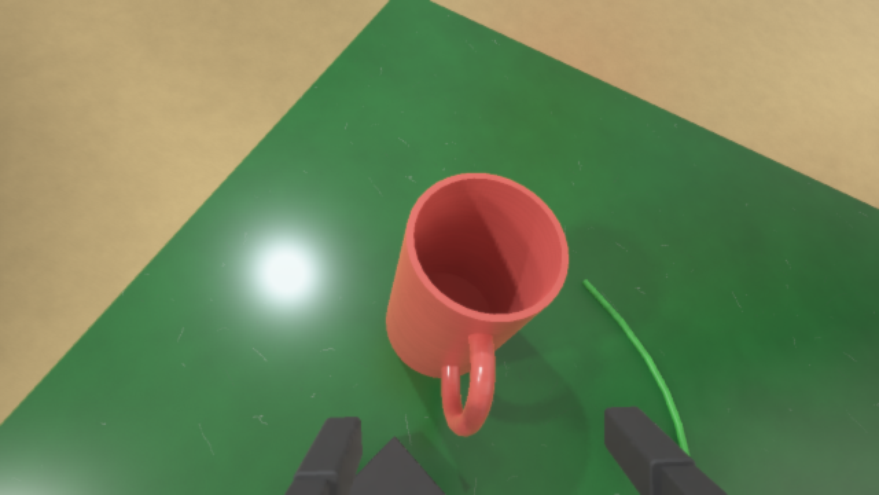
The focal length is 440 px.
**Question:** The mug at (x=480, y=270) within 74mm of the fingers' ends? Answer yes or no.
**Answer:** No.

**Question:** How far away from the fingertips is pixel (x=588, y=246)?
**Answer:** 231mm.

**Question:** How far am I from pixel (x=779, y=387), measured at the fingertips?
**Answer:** 286mm.

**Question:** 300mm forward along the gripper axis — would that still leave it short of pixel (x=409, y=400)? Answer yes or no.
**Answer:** No.

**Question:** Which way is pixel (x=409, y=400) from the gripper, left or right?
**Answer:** Left.

